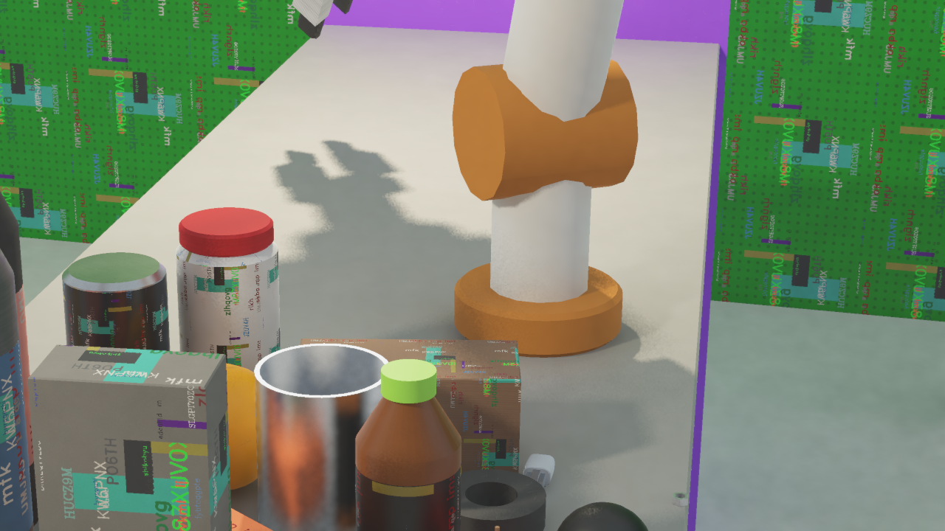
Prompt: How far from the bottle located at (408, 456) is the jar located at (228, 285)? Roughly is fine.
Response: 0.25 m

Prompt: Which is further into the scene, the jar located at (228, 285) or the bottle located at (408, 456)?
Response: the jar

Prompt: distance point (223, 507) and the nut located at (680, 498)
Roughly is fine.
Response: 0.33 m

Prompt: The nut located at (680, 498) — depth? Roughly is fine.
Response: 1.10 m

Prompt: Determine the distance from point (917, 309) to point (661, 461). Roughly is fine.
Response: 2.48 m

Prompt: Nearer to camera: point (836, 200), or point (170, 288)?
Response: point (170, 288)

